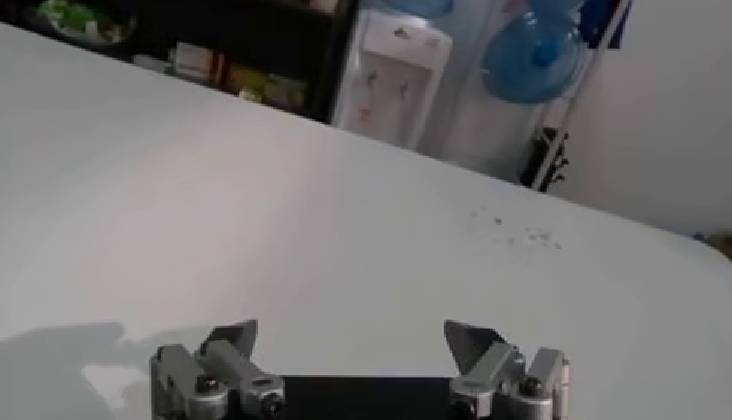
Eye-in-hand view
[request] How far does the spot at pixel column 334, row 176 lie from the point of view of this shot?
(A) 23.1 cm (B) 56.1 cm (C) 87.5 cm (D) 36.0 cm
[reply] B
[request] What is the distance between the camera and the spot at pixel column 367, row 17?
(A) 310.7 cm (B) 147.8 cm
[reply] B
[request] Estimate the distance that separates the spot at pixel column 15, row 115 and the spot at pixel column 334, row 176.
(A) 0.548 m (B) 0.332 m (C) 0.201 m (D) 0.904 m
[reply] B
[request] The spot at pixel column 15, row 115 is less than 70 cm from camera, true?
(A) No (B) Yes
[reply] B
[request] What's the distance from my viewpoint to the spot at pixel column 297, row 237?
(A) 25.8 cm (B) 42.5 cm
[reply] B
